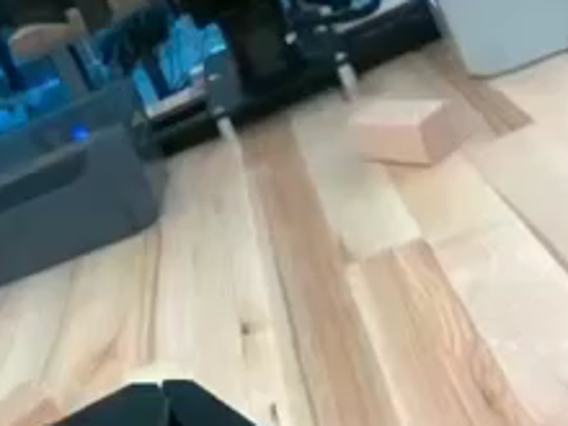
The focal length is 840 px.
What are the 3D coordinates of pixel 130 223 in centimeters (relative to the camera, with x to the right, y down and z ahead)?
(-11.7, 0.7, 63.0)

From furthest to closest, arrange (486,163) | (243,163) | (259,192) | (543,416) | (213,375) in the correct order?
(243,163)
(259,192)
(486,163)
(213,375)
(543,416)

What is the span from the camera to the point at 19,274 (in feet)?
2.095

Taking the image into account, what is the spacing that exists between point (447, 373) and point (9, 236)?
37.7 centimetres

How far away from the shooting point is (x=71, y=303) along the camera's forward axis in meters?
0.569

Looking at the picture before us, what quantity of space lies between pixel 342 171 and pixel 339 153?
0.104ft

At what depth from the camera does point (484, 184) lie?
19.94 inches

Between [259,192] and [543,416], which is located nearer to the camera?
[543,416]

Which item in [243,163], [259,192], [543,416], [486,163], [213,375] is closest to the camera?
[543,416]

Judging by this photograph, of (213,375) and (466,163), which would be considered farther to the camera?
(466,163)

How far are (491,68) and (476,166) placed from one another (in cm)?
12.7

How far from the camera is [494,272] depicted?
1.398 ft

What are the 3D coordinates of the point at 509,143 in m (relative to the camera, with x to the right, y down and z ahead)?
(0.126, -0.039, 0.536)

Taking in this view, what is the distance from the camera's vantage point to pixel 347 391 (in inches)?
15.17

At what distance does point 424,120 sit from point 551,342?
20.4 cm

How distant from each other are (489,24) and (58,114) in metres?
0.349

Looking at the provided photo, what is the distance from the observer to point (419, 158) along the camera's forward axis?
1.806ft

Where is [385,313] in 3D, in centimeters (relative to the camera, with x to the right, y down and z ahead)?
(4.6, 4.9, 42.6)

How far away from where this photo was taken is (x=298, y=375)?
0.407 m

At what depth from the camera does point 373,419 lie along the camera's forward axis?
0.362 metres

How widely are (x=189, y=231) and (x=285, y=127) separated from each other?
14.8 cm

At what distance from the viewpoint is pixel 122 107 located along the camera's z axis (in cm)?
72.0

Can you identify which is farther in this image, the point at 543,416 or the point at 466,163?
the point at 466,163
